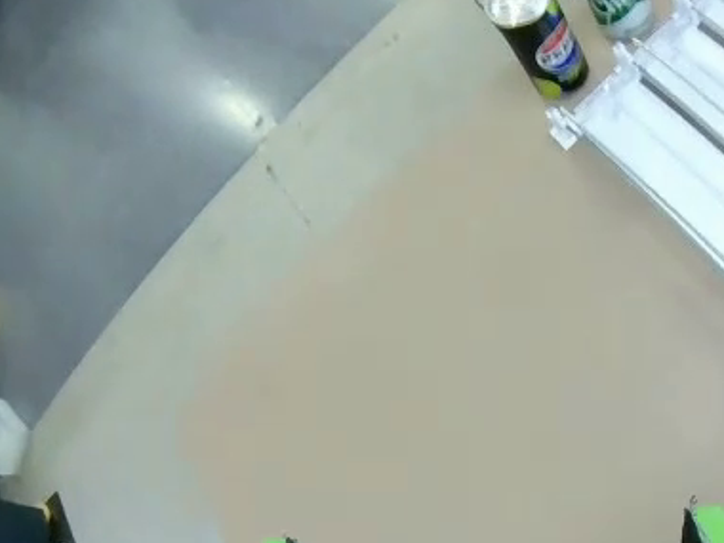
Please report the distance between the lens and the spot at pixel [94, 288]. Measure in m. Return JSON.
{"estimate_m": 2.22}
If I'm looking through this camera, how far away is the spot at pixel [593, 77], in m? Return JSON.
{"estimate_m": 0.56}
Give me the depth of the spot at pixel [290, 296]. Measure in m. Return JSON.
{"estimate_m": 0.68}
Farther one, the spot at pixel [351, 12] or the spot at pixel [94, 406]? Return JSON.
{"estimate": "spot at pixel [351, 12]"}
